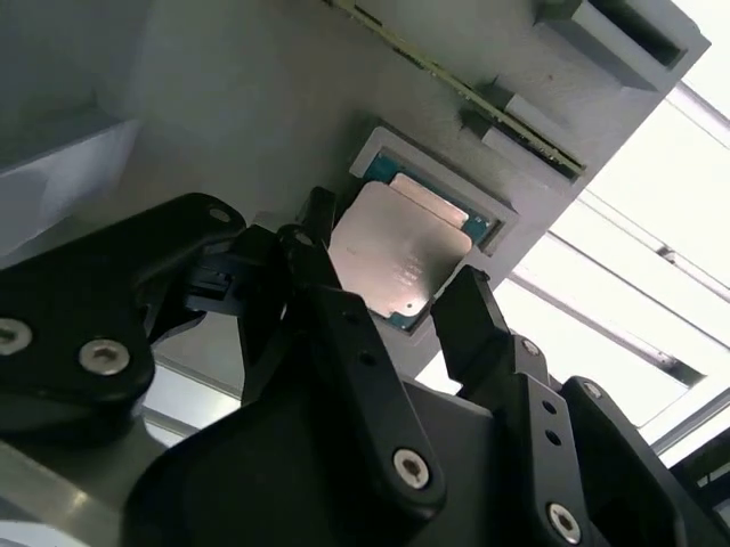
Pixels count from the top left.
distance from camera to the point at (419, 309): 0.165 meters
the point at (311, 278) z-depth: 0.101 meters
3D dist the point at (525, 105) to the point at (192, 446): 0.114 meters
the point at (395, 293) camera distance: 0.162 meters
the point at (674, 364) range from camera: 0.205 meters
farther target (the point at (374, 362), the point at (525, 105)): The point at (525, 105)
distance camera to the point at (192, 446): 0.061 meters
the point at (674, 364) distance from the point at (395, 293): 0.143 meters
